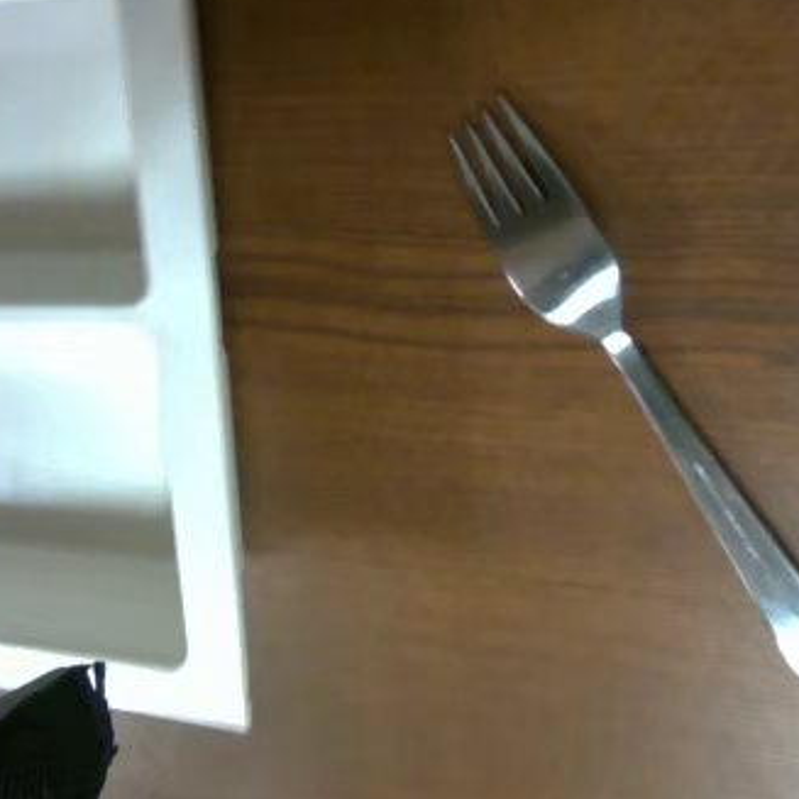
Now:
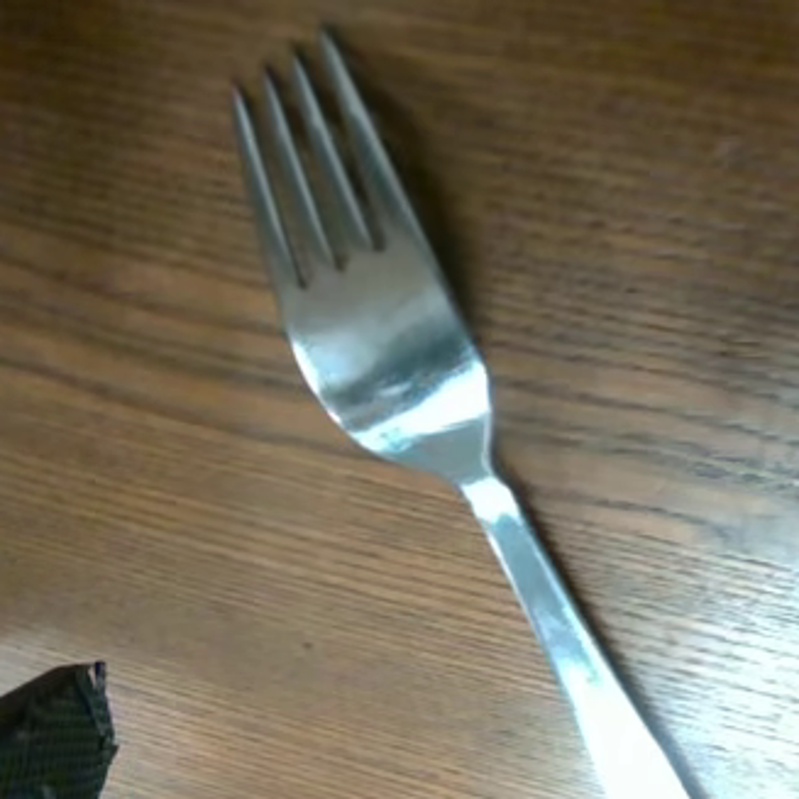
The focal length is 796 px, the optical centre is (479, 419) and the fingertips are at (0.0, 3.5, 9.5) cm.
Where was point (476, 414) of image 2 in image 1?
[612, 296]
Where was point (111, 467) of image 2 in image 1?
[373, 391]
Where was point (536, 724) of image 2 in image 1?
[677, 528]
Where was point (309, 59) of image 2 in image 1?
[490, 108]
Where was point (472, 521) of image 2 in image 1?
[616, 377]
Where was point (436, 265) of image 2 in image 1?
[578, 209]
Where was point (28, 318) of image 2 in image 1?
[320, 297]
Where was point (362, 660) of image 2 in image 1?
[548, 502]
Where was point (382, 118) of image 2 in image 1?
[539, 134]
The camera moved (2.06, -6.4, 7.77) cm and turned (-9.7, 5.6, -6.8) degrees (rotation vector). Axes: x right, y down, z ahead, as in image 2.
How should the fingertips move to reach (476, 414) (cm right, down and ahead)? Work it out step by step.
Same point in image 1: (612, 296)
Lens distortion: small
With the camera's turn undone = (612, 296) rotated by (9.7, -5.6, 6.8) degrees = (559, 168)
Parallax in y = 168 - 414 = -246 px
Pixels from centre = 168 - 419 = -251 px
Depth = (focal length * move down - pixels from centre * move ahead) / parallax = (796 * (-6.4) - (-251) * 7.77) / (-246) = (-5094.4 - (-1950.27)) / (-246) = -3144.13 / (-246) = 12.8 cm
Right of the camera = (x - centre x) * depth / focal length = (476 - 479) * 12.8 / 796 = 0.0 cm
Down from the camera = (y - centre y) * depth / focal length = (414 - 419) * 12.8 / 796 = -0.1 cm
Offset = (right, down, depth) - fingertips = (0.0, -0.1, 12.8) - (0.0, 3.5, 9.5) = (0.0, -3.6, 3.3) cm
Would closing now pinch that exact spot? no
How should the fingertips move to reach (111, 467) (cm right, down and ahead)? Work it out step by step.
Same point in image 1: (373, 391)
Lens distortion: small
With the camera's turn undone = (373, 391) rotated by (9.7, -5.6, 6.8) degrees = (302, 235)
Parallax in y = 235 - 467 = -232 px
Pixels from centre = 235 - 419 = -184 px
Depth = (focal length * move down - pixels from centre * move ahead) / parallax = (796 * (-6.4) - (-184) * 7.77) / (-232) = (-5094.4 - (-1429.68)) / (-232) = -3664.72 / (-232) = 15.8 cm
Right of the camera = (x - centre x) * depth / focal length = (111 - 479) * 15.8 / 796 = -7.3 cm
Down from the camera = (y - centre y) * depth / focal length = (467 - 419) * 15.8 / 796 = 1.0 cm
Offset = (right, down, depth) - fingertips = (-7.3, 1.0, 15.8) - (0.0, 3.5, 9.5) = (-7.3, -2.5, 6.3) cm
Would closing now pinch that exact spot? no
